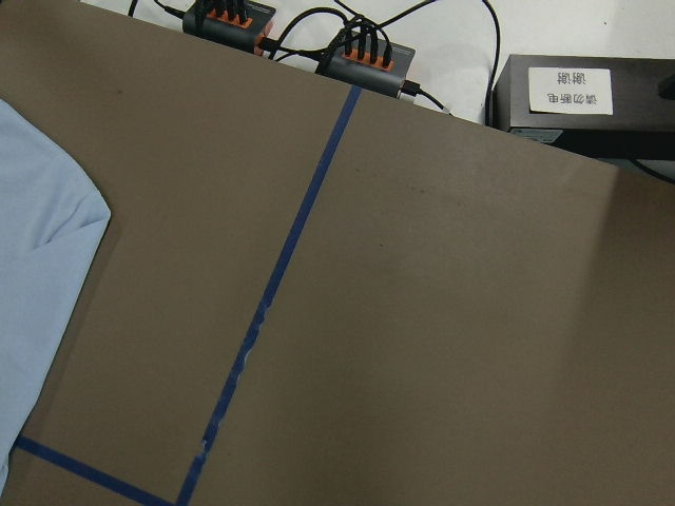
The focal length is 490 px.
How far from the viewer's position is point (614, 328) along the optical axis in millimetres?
405

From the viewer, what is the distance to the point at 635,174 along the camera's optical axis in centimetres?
43.1

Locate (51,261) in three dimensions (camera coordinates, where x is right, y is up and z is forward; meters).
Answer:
(-0.261, -0.010, 0.441)

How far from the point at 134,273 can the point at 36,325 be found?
0.314 ft

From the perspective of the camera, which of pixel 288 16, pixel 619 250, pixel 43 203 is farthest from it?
pixel 288 16

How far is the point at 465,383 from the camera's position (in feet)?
1.320

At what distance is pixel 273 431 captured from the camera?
402 millimetres

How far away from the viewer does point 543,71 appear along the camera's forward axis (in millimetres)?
489

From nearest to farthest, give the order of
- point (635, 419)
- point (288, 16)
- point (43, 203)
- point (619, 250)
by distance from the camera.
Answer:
point (635, 419), point (619, 250), point (43, 203), point (288, 16)

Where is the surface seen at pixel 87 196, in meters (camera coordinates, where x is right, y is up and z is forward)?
(-0.233, 0.051, 0.451)

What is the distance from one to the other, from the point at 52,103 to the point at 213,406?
0.333 metres

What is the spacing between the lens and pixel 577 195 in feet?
1.409

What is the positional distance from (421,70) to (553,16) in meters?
0.168

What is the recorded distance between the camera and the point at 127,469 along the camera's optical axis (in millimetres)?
402

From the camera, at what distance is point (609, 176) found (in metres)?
0.431

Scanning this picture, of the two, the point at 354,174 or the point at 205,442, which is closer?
the point at 205,442

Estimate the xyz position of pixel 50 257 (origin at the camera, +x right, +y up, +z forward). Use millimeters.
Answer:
(-262, -6, 442)

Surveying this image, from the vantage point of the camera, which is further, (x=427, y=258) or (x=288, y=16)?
(x=288, y=16)

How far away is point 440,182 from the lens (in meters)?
0.438

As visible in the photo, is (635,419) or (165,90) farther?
(165,90)

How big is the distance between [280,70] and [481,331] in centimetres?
30.6

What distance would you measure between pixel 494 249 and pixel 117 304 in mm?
335

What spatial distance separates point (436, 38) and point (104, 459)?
21.74 inches
